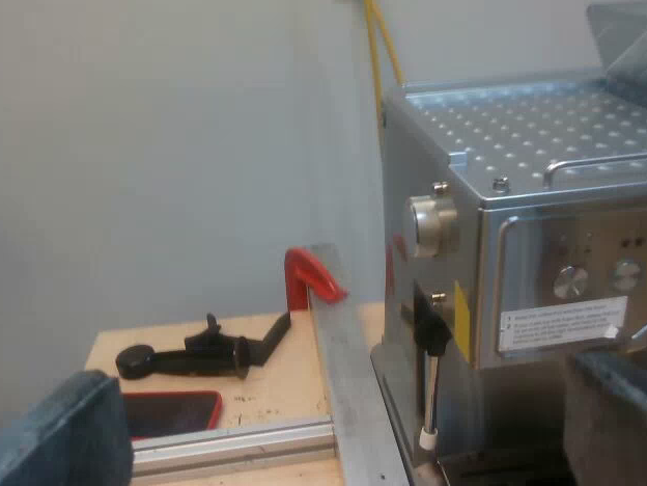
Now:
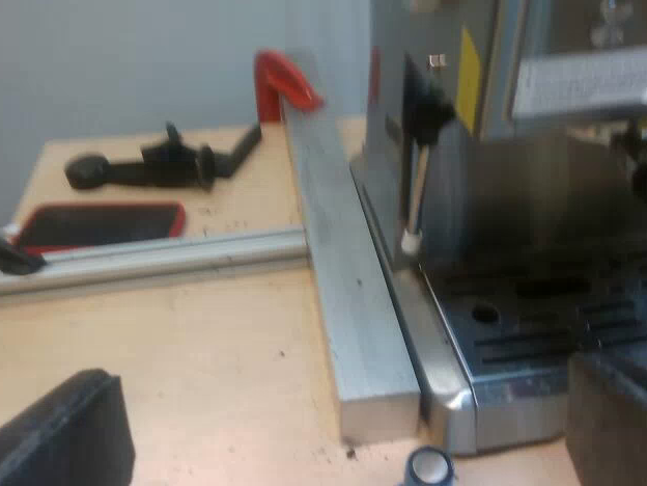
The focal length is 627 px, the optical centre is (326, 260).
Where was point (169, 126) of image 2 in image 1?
[210, 317]
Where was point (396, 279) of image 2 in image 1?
[416, 474]
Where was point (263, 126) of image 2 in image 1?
[292, 314]
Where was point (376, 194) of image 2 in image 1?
[396, 386]
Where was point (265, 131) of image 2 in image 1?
[294, 319]
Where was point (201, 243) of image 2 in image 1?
[238, 435]
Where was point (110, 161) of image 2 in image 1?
[156, 351]
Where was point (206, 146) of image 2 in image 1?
[243, 338]
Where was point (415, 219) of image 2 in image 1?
[430, 420]
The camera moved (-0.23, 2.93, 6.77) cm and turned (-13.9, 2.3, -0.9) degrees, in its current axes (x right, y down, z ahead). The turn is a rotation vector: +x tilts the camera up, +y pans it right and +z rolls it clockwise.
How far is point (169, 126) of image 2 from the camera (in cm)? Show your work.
In image 1: (210, 317)
Lens distortion: small
With the camera's turn undone = (210, 317) rotated by (13.9, -2.3, 0.9) degrees = (183, 162)
Disparity in y = 162 - 126 = 36 px
Pixels from centre = 162 - 260 = -98 px
Depth = (focal length · move down - pixels from centre · move ahead) / disparity = (627 · 2.93 - (-98) · 6.77) / 36 = (1837.11 - (-663.46)) / 36 = 2500.57 / 36 = 69.5 cm
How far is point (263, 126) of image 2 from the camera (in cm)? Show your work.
In image 1: (292, 314)
Lens distortion: small
With the camera's turn undone = (292, 314) rotated by (13.9, -2.3, 0.9) degrees = (267, 160)
Disparity in y = 160 - 126 = 34 px
Pixels from centre = 160 - 260 = -100 px
Depth = (focal length · move down - pixels from centre · move ahead) / disparity = (627 · 2.93 - (-100) · 6.77) / 34 = (1837.11 - (-677)) / 34 = 2514.11 / 34 = 73.9 cm
